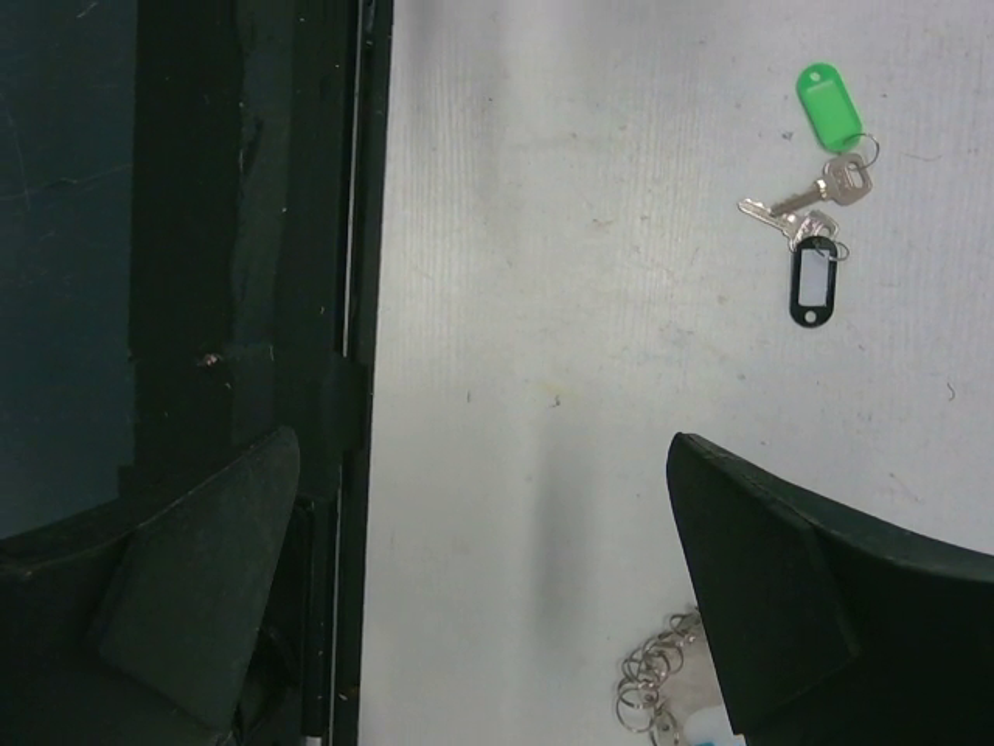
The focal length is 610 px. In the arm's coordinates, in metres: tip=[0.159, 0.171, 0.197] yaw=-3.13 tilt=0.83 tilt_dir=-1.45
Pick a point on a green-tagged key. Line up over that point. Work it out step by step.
Green-tagged key: at (823, 94)
Where the gripper would land: (526, 390)
Gap right in the image: about 0.156 m
Gap up in the image: about 0.160 m
Image right, in the arm's axes = (cos(yaw), sin(yaw)) = (cos(-3.13), sin(-3.13)) = (-1.000, -0.012)
Image up, in the arm's axes = (-sin(yaw), cos(yaw)) = (0.012, -1.000)
Move = gap right * image right + gap up * image up = 0.156 * (-1.000, -0.012) + 0.160 * (0.012, -1.000) = (-0.154, -0.162) m
Target = tip + move = (0.159, 0.171) + (-0.154, -0.162) = (0.005, 0.009) m
Length of the move = sqrt((-0.154)^2 + (-0.162)^2) = 0.224 m
Lined up to begin with (within 0.02 m)? 0.224 >= 0.02, so no
